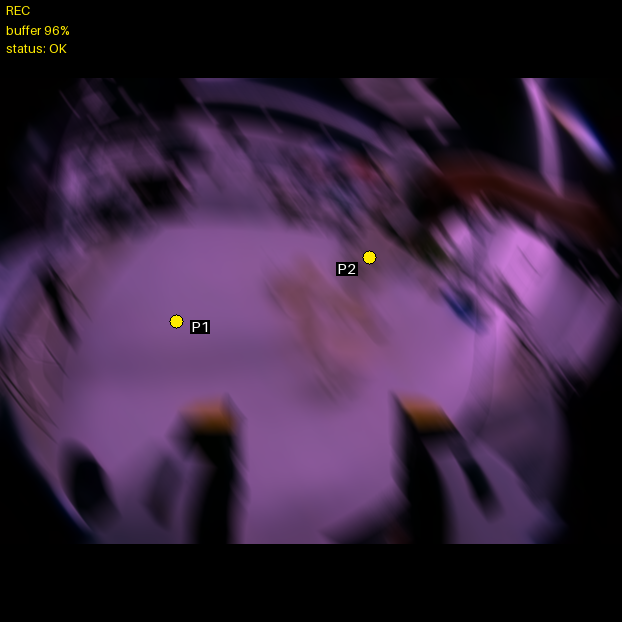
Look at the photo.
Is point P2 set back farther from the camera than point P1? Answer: No
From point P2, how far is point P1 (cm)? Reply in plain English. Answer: Point P2 and point P1 are 31.6 centimeters apart.
